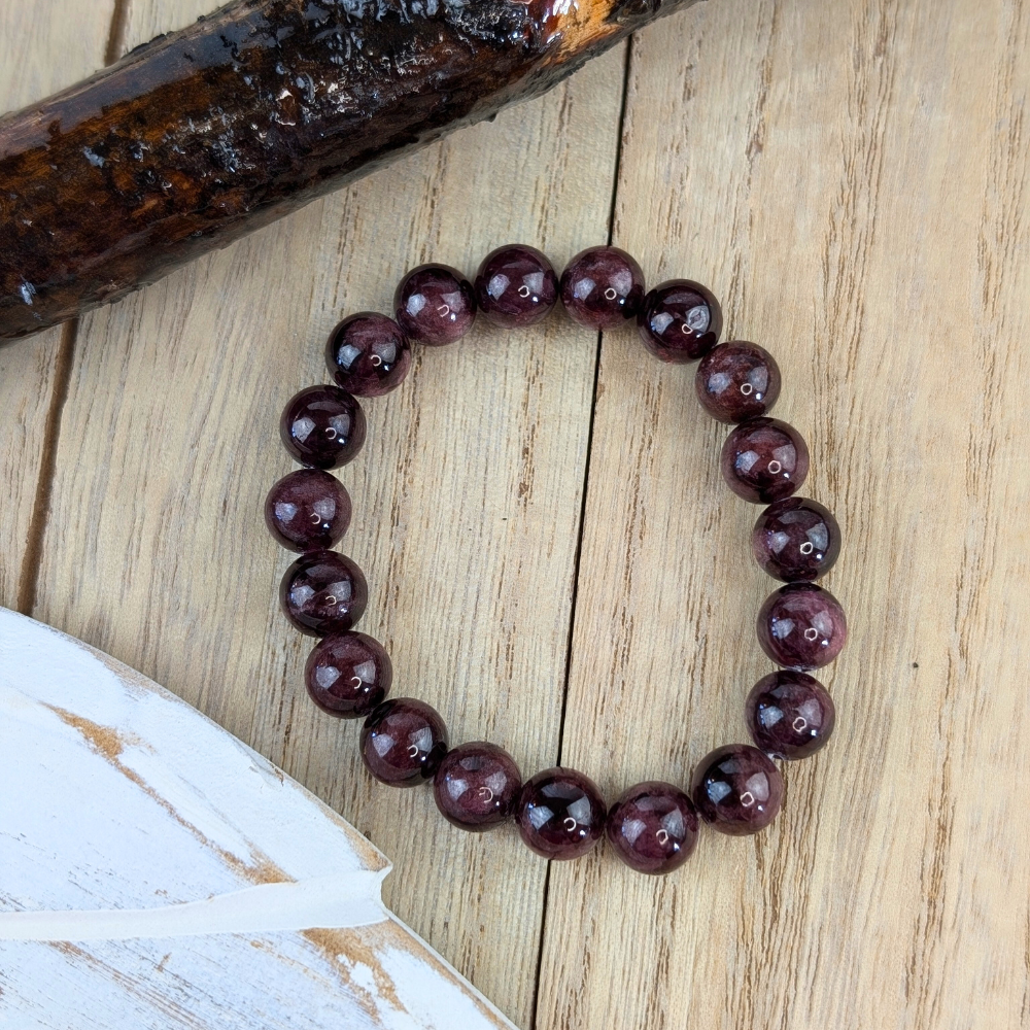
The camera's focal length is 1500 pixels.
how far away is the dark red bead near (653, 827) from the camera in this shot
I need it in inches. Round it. 6 in.
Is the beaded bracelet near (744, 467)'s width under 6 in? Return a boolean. True
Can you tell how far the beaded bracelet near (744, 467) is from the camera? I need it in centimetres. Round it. 17 cm.
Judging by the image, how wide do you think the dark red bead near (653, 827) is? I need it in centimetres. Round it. 1 cm.
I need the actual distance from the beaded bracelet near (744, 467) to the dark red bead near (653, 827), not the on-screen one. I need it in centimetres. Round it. 4 cm.
